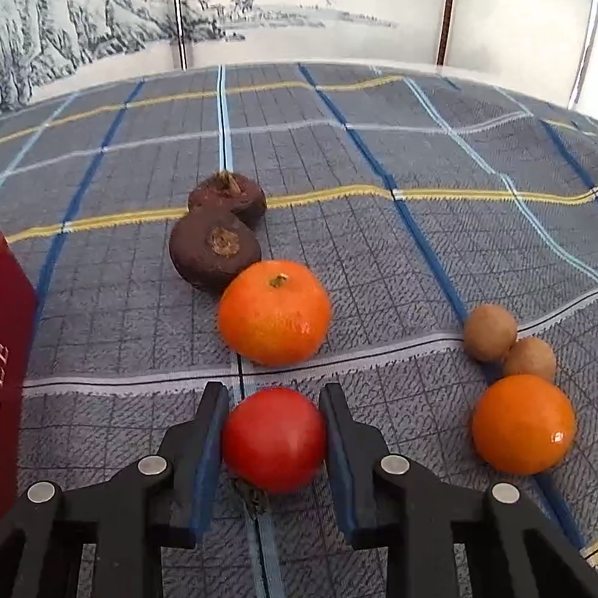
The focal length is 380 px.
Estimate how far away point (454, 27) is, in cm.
53.2
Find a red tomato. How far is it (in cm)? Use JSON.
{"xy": [273, 439], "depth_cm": 9.4}
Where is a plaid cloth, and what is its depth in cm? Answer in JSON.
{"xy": [399, 249], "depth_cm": 18.7}
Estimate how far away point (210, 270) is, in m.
0.152
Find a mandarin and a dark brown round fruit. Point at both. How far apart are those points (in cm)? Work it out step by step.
Mandarin: at (273, 312), depth ~ 12.4 cm
Dark brown round fruit: at (214, 255), depth ~ 15.3 cm
Difference across the image ~ 3.3 cm
Depth difference = 15.3 - 12.4 = 2.9 cm
Total distance = sqrt(difference across the image**2 + depth difference**2) = sqrt(3.3**2 + 2.9**2) = 4.4 cm
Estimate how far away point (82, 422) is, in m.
0.126
